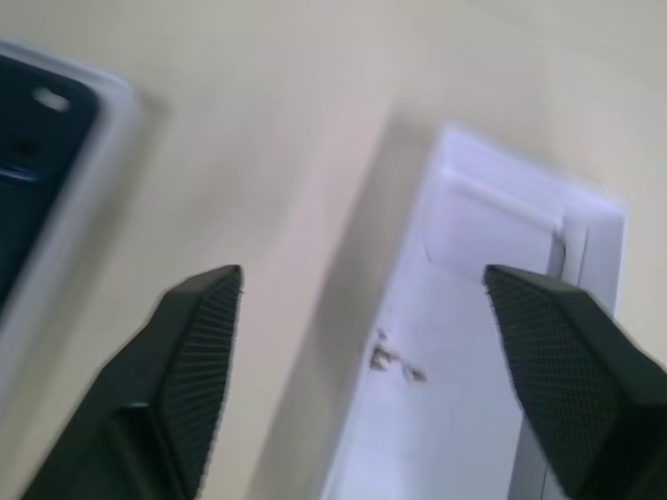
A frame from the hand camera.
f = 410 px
Operator: what depth is the spot at (370, 330) at
Report lengths in cm.
Robot: 16.7 centimetres
Operator: What's the distance between the spot at (370, 330) and the spot at (578, 356)? Report lengths in cm.
Robot: 10.5 centimetres
Operator: Please determine whether the spot at (578, 356) is closer to the camera than the spot at (424, 430).
Robot: yes
Operator: Is the spot at (469, 149) less than 50 centimetres away from where the picture was taken?
Robot: yes
